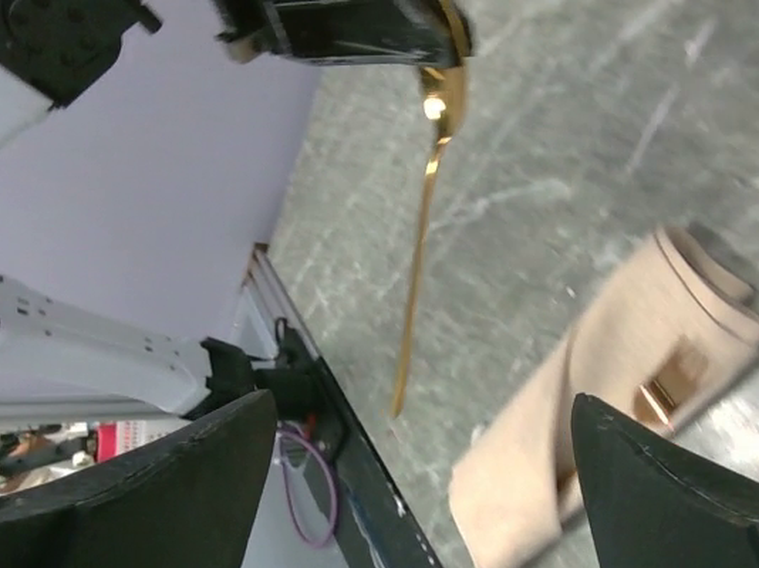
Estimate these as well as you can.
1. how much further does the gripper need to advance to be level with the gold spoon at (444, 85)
Approx. 12.9 cm.
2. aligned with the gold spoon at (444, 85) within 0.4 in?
no
